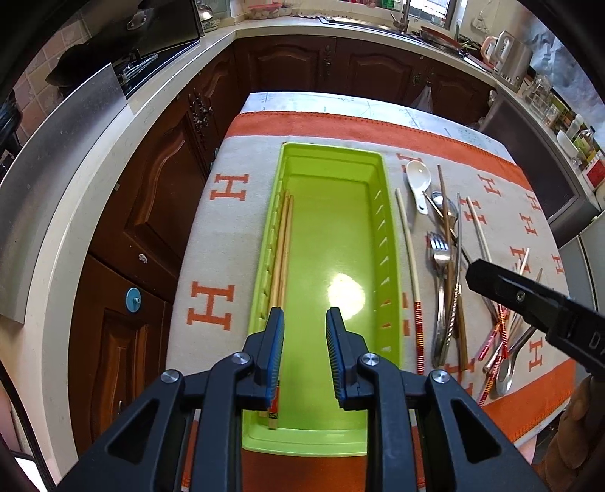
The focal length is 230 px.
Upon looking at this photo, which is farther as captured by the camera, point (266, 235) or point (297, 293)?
point (297, 293)

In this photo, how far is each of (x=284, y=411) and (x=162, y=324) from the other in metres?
0.297

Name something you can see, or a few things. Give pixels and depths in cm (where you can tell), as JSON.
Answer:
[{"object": "cloth", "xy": [223, 242], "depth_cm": 24.2}, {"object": "white ceramic spoon", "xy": [419, 182], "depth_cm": 28.4}, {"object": "kettle", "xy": [511, 57]}, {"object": "lime green tray", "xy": [390, 227], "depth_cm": 20.9}, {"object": "white counter", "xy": [114, 133]}]

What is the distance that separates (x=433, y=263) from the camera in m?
0.234

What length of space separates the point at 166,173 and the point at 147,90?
0.167 meters

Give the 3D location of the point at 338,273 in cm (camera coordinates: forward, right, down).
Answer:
(22.9, 3.7, 1.7)

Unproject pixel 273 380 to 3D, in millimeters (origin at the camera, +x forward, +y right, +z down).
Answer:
(74, -10, 44)

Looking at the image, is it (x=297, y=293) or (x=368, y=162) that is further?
(x=368, y=162)

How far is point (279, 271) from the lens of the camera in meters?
0.224

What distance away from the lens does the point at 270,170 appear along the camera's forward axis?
11.37 inches

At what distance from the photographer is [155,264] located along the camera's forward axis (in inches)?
13.45

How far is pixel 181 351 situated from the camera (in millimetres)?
192

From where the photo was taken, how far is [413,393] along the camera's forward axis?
0.064 m

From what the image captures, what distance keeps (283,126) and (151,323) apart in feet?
1.272

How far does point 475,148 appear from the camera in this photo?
13.93 inches

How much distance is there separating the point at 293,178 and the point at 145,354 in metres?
0.347

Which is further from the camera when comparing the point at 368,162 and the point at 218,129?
the point at 218,129

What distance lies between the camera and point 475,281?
0.101 m
